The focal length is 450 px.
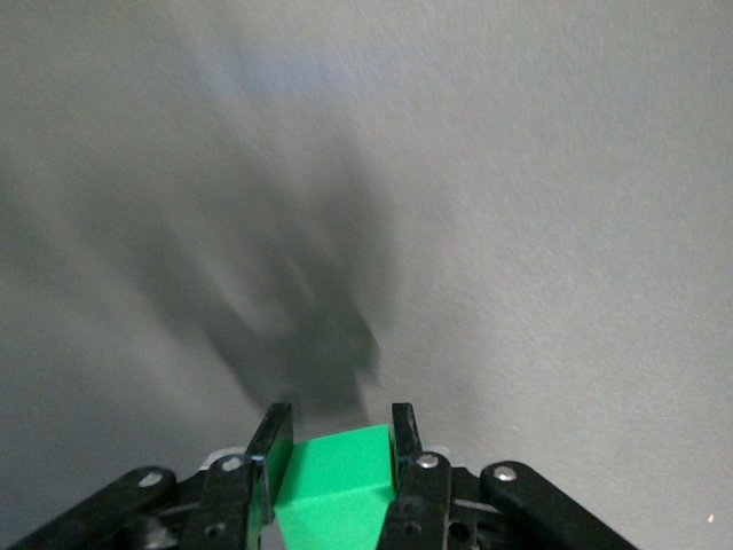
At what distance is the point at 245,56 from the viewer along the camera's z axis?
13.5cm

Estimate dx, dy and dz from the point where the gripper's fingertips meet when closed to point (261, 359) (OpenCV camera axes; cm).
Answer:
(-3.2, -3.1, 1.1)

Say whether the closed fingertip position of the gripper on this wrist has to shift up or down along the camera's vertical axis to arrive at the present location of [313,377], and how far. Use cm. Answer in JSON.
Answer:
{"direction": "up", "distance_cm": 2.3}

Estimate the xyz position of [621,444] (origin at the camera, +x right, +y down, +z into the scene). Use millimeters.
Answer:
(111, 72, 194)

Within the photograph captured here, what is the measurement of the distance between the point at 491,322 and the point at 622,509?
124mm

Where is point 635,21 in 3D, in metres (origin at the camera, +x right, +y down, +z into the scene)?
(0.080, -0.078, 0.133)

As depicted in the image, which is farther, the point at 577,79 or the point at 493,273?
the point at 493,273

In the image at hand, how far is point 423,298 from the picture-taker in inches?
6.53

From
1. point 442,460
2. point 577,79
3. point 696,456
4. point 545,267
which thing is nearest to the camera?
point 442,460

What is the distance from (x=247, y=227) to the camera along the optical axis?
0.508ft

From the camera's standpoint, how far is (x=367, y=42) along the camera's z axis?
0.134 m

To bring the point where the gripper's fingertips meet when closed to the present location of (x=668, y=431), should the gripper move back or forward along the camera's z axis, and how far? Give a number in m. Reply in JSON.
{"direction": "forward", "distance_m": 0.027}

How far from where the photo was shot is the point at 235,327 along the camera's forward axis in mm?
169

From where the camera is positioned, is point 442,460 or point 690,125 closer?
point 442,460

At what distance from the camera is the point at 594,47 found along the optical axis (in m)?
0.135

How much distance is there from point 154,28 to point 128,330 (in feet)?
0.347

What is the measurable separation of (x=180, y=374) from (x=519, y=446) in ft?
0.481

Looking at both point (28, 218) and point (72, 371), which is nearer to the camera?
point (28, 218)

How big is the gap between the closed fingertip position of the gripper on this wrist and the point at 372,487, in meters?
0.042

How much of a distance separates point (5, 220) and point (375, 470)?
15.1 centimetres

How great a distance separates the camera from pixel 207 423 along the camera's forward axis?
18.7 cm

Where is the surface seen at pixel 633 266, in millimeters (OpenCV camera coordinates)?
(97, -5, 162)

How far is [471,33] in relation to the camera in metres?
0.133

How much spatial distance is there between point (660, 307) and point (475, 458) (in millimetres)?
98

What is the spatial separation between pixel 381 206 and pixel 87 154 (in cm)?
9.9

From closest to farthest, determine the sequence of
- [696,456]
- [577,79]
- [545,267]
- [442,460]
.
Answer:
[442,460] < [577,79] < [545,267] < [696,456]

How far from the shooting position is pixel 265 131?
0.468ft
